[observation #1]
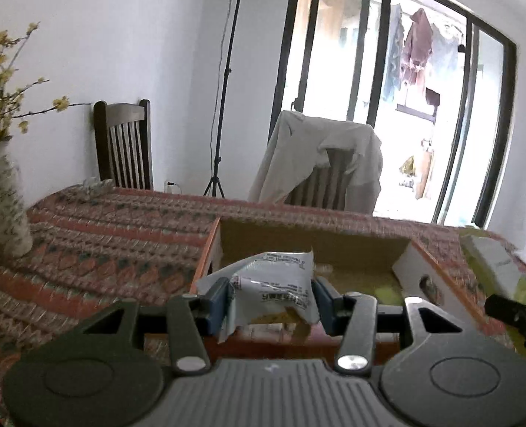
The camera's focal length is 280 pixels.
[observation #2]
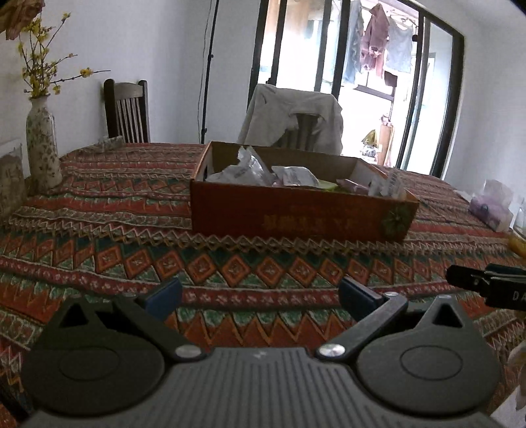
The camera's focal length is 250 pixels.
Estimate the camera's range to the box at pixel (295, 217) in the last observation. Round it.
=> 30 cm
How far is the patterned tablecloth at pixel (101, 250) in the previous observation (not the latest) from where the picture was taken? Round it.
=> 40 cm
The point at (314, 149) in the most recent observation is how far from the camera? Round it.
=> 128 cm
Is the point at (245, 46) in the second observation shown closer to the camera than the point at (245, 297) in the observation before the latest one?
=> nope
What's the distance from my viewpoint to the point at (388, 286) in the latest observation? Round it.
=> 25 cm
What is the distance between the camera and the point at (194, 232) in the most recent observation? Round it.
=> 31 cm
